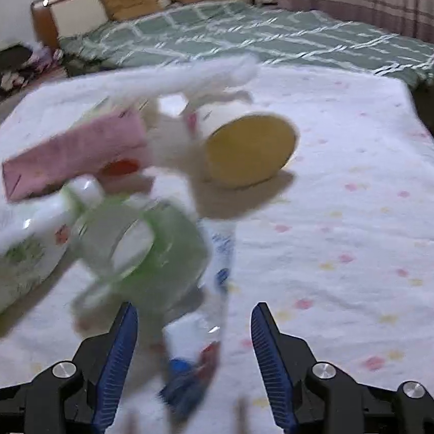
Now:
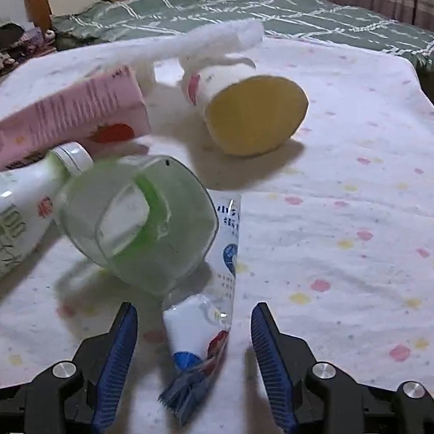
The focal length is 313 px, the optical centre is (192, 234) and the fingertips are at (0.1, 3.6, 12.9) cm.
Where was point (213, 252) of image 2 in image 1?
[207, 276]
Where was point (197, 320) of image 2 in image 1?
[192, 334]
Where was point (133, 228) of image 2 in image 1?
[139, 254]
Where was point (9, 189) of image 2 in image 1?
[29, 220]
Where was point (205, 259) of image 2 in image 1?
[199, 283]
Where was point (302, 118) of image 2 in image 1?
[293, 150]
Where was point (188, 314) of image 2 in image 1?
[184, 329]
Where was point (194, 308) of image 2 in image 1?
[190, 324]
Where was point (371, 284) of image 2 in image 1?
[351, 302]
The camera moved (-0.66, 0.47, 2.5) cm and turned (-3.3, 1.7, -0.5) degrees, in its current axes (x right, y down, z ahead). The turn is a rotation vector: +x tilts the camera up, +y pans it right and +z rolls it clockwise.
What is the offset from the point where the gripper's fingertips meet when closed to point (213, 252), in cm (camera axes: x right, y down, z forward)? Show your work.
Match in image 1: (207, 276)
Lens distortion: small
Without the rotation = (207, 276) rotated by (3.3, -1.7, 0.5) degrees = (197, 258)
Shift in x = 197 - 213 = -16 px
Pixels from centre = 197 - 192 = 5 px
Depth = (focal length * move right - pixels from centre * move ahead) / shift = (313 * (-0.66) - 5 * 2.5) / (-16) = (-206.58 - 12.5) / (-16) = -219.08 / (-16) = 13.7 cm
Right of the camera = (x - centre x) * depth / focal length = (213 - 192) * 13.7 / 313 = 0.9 cm
Down from the camera = (y - centre y) * depth / focal length = (252 - 234) * 13.7 / 313 = 0.8 cm
Offset = (right, down, depth) - fingertips = (0.9, 0.8, 13.7) - (0.1, 3.6, 12.9) = (0.8, -2.8, 0.8) cm
Between the fingers? no
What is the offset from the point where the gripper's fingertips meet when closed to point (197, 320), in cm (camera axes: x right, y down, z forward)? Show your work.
Match in image 1: (192, 334)
Lens distortion: small
Without the rotation = (192, 334) rotated by (3.3, -1.7, 0.5) degrees = (182, 314)
Shift in x = 182 - 197 = -15 px
Pixels from centre = 182 - 192 = -10 px
Depth = (focal length * move right - pixels from centre * move ahead) / shift = (313 * (-0.66) - (-10) * 2.5) / (-15) = (-206.58 - (-25)) / (-15) = -181.58 / (-15) = 12.1 cm
Right of the camera = (x - centre x) * depth / focal length = (197 - 192) * 12.1 / 313 = 0.2 cm
Down from the camera = (y - centre y) * depth / focal length = (320 - 234) * 12.1 / 313 = 3.3 cm
Offset = (right, down, depth) - fingertips = (0.2, 3.3, 12.1) - (0.1, 3.6, 12.9) = (0.1, -0.3, -0.8) cm
Between the fingers? yes
